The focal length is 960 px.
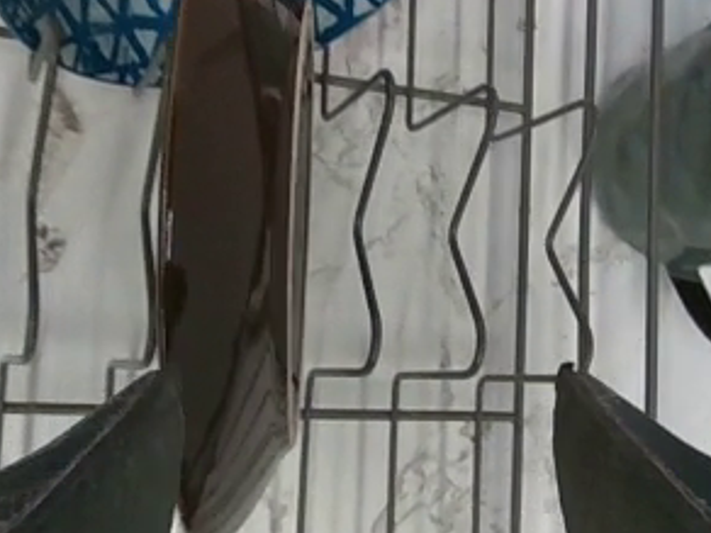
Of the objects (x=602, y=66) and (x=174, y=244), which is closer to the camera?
(x=174, y=244)

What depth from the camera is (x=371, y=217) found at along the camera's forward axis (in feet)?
1.101

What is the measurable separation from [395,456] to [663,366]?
11.7 centimetres

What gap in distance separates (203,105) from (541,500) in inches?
9.02

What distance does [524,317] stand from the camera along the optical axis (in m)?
0.351

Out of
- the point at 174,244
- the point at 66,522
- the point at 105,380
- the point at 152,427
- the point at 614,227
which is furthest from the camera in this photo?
the point at 614,227

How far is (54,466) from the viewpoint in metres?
0.105

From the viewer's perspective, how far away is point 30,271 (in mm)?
296

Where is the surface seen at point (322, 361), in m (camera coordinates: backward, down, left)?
(-0.326, 0.032, 0.011)

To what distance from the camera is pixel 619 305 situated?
14.41 inches

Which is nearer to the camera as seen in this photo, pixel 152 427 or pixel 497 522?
pixel 152 427

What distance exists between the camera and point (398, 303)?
336mm

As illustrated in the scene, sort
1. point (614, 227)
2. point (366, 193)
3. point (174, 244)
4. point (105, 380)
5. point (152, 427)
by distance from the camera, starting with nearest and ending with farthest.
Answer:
point (152, 427) < point (174, 244) < point (105, 380) < point (366, 193) < point (614, 227)

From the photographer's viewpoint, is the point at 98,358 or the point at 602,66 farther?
the point at 602,66

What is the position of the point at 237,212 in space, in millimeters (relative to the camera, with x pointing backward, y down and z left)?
(-177, -10, 22)

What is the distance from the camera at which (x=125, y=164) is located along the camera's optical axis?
12.17 inches

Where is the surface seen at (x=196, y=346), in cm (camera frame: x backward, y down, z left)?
(-17.8, 1.5, 3.0)

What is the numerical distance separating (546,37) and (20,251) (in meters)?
0.208

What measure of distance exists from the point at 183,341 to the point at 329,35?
0.146 metres

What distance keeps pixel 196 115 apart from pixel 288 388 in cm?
5.6

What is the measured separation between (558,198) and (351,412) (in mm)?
115

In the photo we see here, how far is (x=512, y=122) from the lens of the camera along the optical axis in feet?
1.175

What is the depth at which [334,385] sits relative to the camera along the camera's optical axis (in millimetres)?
326
